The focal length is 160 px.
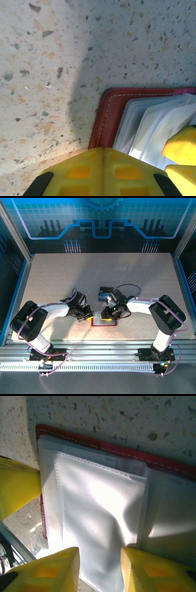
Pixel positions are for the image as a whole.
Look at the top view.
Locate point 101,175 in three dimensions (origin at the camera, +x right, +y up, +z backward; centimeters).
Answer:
(0.2, -3.0, -6.1)

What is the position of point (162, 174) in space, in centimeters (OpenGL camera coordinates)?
(2.5, -3.0, -6.1)

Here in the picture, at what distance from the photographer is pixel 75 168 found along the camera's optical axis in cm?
7.0

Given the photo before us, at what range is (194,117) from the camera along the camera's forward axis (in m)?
0.15

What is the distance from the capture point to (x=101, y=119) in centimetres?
8.1

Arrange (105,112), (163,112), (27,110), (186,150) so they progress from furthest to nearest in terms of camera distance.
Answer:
(186,150), (163,112), (105,112), (27,110)

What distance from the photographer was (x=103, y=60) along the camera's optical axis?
2.69 inches

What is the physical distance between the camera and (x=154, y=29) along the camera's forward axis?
78 millimetres

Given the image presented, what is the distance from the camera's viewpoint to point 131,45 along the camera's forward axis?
0.07 meters

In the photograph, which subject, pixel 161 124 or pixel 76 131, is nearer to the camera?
pixel 76 131

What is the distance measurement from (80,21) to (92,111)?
0.04m

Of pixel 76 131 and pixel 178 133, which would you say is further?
pixel 178 133

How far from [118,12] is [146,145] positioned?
0.300 ft

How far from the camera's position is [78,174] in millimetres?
70

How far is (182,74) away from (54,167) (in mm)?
103

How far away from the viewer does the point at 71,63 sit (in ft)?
0.20

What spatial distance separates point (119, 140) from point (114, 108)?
2.4 cm
